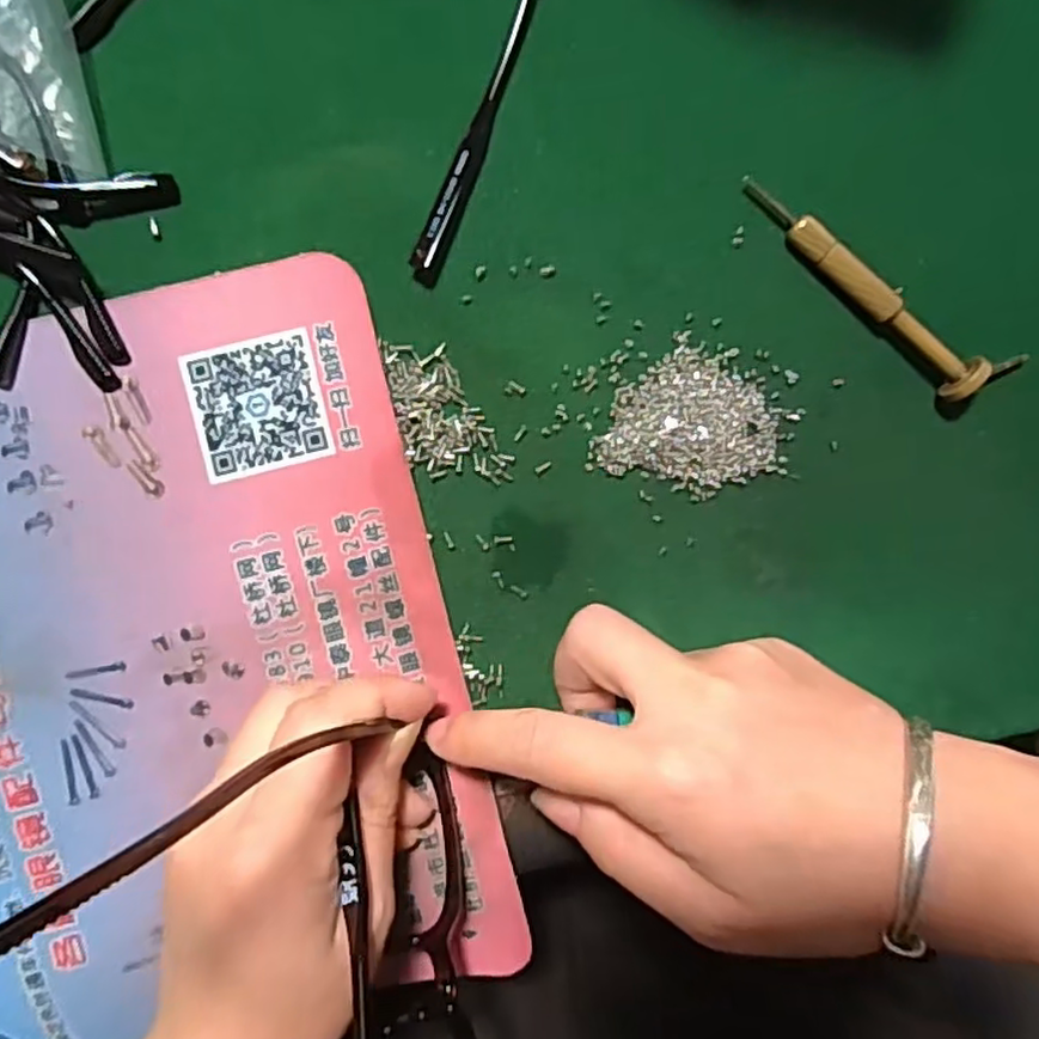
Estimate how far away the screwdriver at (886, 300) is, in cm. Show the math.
Edges: (741, 184), (1003, 376)
Real span across the line of sight ≈ 10.0 cm
Span in the image = √((1003 - 741)² + (376 - 184)²) = 325 px
Focal length ≈ 780 px
Distance = focal length × real span / span in the image = 780 × 10.0 / 325 = 24.0 cm
